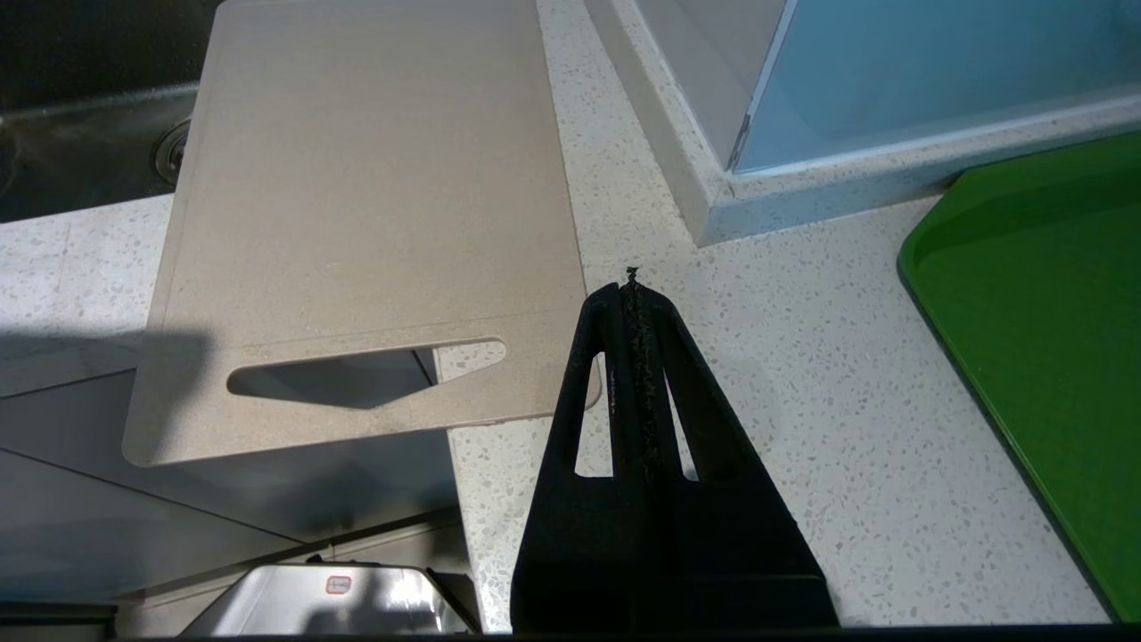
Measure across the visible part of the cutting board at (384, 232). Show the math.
Actual size ≈ 25.2 cm
Edges: (168, 232), (574, 232)
Size in the image = 574 − 168 = 406 px
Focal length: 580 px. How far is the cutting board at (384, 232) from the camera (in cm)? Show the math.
Depth = focal length × actual size / size in the image = 580 × 25.2 / 406 = 36.0 cm
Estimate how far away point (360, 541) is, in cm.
110.5
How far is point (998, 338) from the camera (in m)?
0.34
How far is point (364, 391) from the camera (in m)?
0.33
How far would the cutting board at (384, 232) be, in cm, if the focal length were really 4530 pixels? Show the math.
Depth = focal length × actual size / size in the image = 4530 × 25.2 / 406 = 281.2 cm
